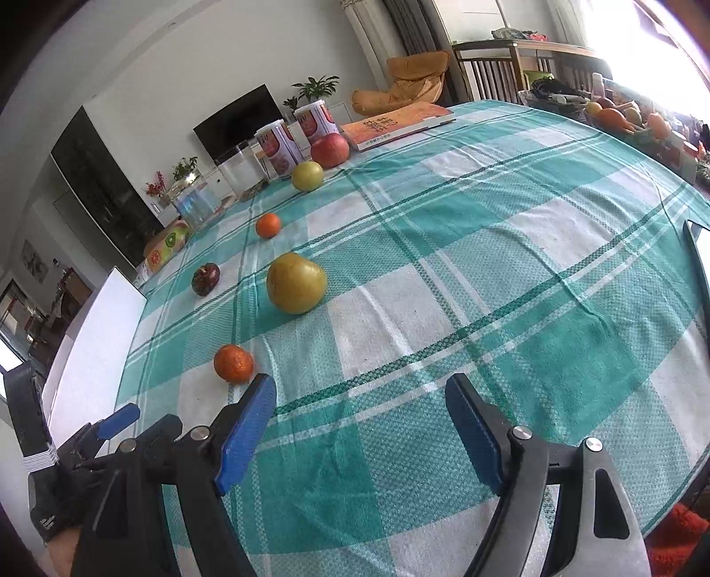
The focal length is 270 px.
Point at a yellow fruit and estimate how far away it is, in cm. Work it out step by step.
Location: (297, 283)
Edges: (268, 271), (321, 298)
Span in the image = sqrt((321 - 268)^2 + (298 - 271)^2) = 59 px
Actual span: about 4.7 cm
Distance from the camera = focal length * actual span / span in the image = 270 * 4.7 / 59 = 21.5 cm
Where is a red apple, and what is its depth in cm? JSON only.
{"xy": [329, 151], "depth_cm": 40.5}
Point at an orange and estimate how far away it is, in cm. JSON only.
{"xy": [267, 227], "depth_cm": 32.6}
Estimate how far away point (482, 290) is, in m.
0.172
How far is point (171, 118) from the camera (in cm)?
182.4
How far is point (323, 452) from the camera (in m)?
0.141
